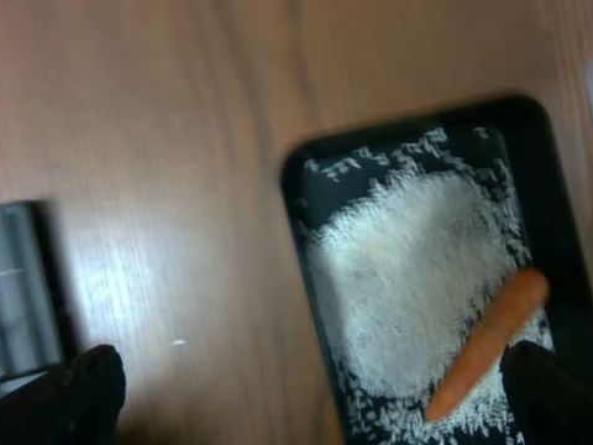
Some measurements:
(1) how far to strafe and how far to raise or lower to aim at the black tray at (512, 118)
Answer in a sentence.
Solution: Relative to where the gripper currently aims, the black tray at (512, 118) lies 14 cm to the right and 1 cm up.
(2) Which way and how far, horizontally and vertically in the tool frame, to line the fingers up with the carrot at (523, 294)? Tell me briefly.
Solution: Move 15 cm to the right and 9 cm down.
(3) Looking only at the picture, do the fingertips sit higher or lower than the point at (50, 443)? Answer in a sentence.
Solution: The fingertips are higher in the picture.
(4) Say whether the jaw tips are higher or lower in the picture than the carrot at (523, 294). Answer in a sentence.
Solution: In the picture, the jaw tips appear lower than the carrot at (523, 294).
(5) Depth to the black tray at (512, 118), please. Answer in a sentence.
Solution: The estimated depth of the black tray at (512, 118) from the camera is 29 cm.
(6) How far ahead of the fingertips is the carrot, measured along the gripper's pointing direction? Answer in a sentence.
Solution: Counting only the direction the gripper points, the carrot is ahead of the jaw tips by 16 cm.
